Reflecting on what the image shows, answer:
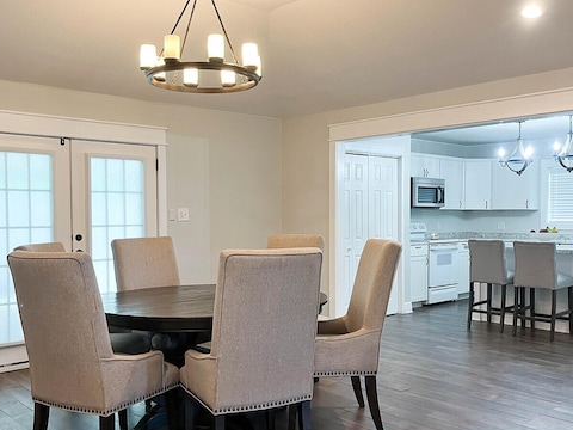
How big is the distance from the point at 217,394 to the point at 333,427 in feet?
3.42

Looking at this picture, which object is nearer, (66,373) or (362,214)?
(66,373)

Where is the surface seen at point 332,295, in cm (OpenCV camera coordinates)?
(49, 86, 596)

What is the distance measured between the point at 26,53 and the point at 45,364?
2409 millimetres

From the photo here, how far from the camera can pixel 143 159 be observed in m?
5.23

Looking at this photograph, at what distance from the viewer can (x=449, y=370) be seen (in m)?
4.27

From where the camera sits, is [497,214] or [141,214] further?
[497,214]

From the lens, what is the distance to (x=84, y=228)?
4815 mm

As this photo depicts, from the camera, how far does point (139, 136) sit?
518cm

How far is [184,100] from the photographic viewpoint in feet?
17.6

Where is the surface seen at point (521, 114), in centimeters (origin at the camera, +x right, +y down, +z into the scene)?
(182, -78, 434)

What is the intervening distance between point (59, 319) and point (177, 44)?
1.38 metres

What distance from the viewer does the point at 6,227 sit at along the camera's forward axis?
442cm

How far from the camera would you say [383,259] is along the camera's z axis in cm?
301

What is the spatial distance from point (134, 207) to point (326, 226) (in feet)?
6.62

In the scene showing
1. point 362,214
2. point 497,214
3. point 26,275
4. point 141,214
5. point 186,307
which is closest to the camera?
point 26,275

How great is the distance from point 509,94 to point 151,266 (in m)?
3.06

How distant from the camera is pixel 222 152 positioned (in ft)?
19.2

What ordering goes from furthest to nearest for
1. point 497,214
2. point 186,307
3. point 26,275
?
point 497,214 > point 186,307 > point 26,275

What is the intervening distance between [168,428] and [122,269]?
1313 mm

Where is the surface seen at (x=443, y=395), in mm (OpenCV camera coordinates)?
(1044, 1203, 3685)

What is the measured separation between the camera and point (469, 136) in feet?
26.7

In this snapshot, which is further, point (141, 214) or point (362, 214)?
point (362, 214)
